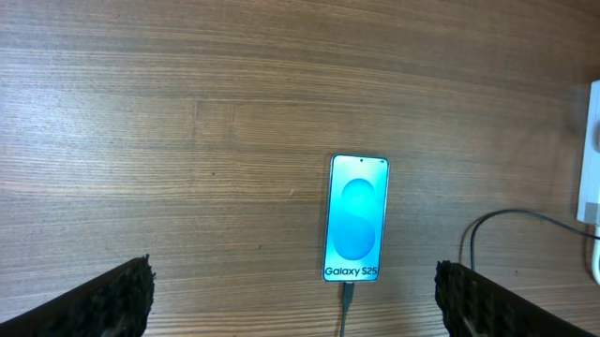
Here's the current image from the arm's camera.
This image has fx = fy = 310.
distance from camera to pixel (182, 18)?
[1] 15.5 centimetres
[2] 30.3 centimetres
[2]
Which one is less deep in the scene, pixel (43, 88) or pixel (394, 188)?
[1] pixel (394, 188)
[2] pixel (43, 88)
[2]
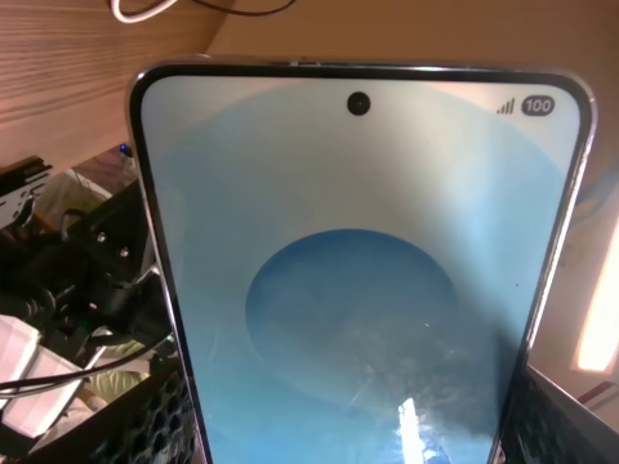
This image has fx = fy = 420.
distance from camera to pixel (222, 266)?
[1] 4.6 centimetres
[2] 7.6 centimetres
[2]
Which one is less deep in the scene, pixel (71, 361) or pixel (390, 348)?
[1] pixel (71, 361)
[2] pixel (390, 348)
[2]
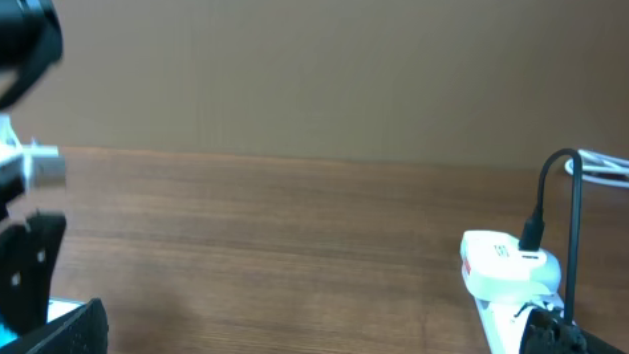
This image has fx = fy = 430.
distance from camera to pixel (337, 113)?
[1] 111.9 centimetres
[2] 61.5 centimetres
[2]
Which one is less deep in the scene, pixel (349, 73) or pixel (13, 257)?
[1] pixel (13, 257)
[2] pixel (349, 73)
[1]
